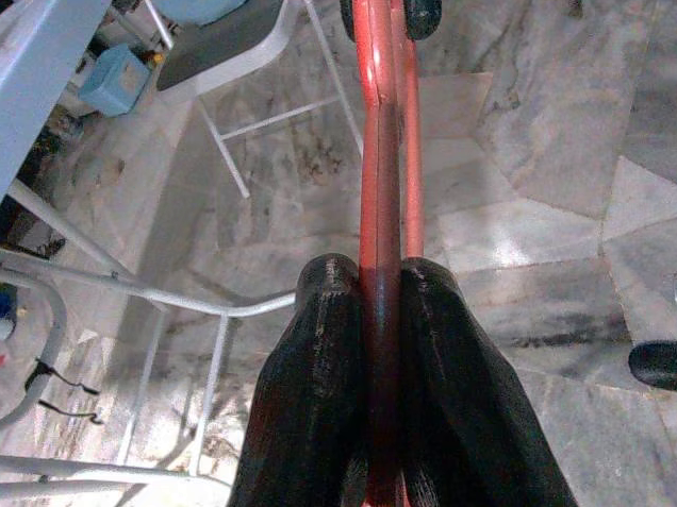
the point at 167,434 z distance from camera (inches) ... 40.9
the bar near 379,157 depth estimate (inches) ... 3.6
farther from viewpoint the point at 249,186 vs the point at 152,475 ... point at 249,186
the point at 468,227 camera depth (inches) ... 36.4
the bar near 379,157 to the point at 468,227 straight line (inches) ... 34.6
